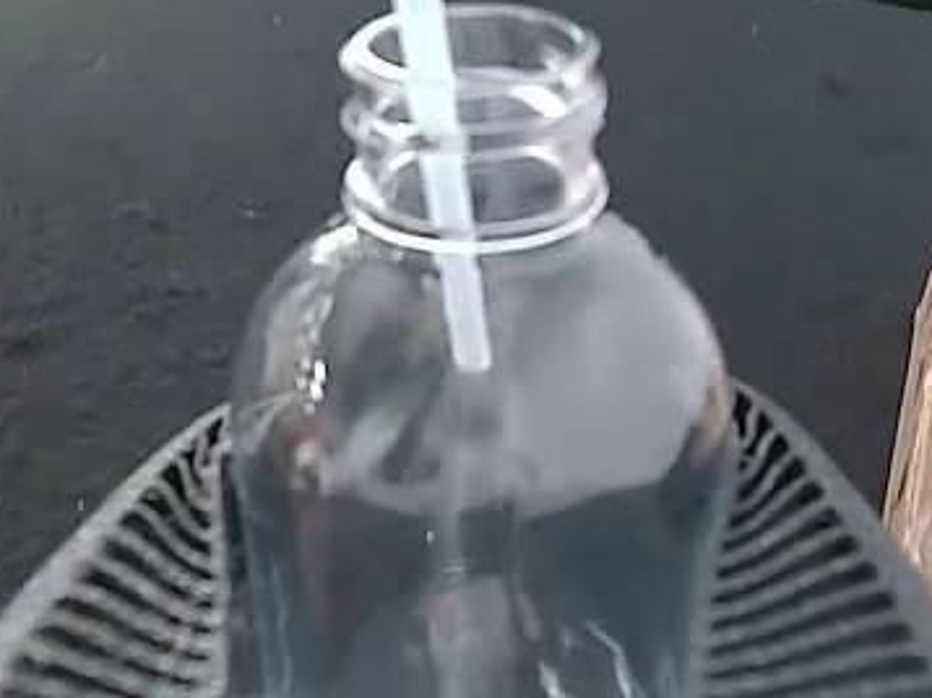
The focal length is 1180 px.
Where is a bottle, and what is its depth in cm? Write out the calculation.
Location: (480, 545)
Opposite edges: (230, 424), (730, 424)
Size in the image = 730 − 230 = 500 px
True size ≈ 4.6 cm
Depth = focal length × true size ÷ size in the image = 1180 × 4.6 ÷ 500 = 10.9 cm
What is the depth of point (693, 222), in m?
0.40
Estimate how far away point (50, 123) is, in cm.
41.9
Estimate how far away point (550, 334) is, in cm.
10.2
